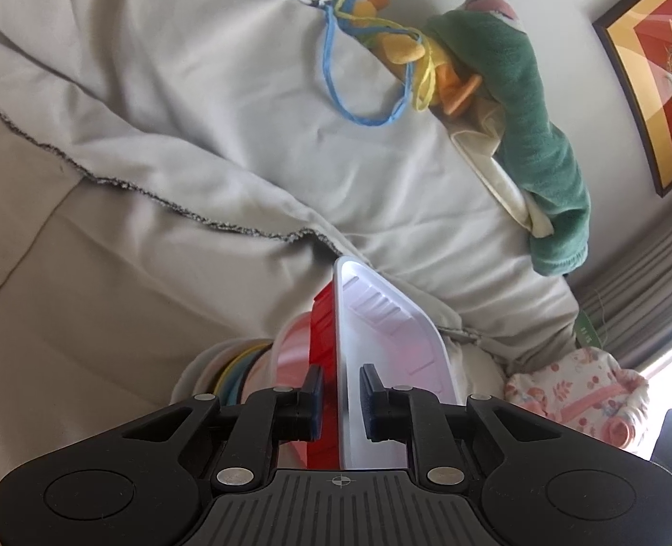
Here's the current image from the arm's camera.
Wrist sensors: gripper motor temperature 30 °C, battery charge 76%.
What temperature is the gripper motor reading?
The gripper motor temperature reads 30 °C.
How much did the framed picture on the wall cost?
I can't tell the framed picture's price from a photo.
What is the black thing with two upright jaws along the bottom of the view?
A robot gripper
What's the straight distance from the spot near (538, 152) over to the tray near (386, 333) (centimetres)? A rough figure will do.
43 centimeters
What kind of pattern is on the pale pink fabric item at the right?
Pink and red plant-like prints
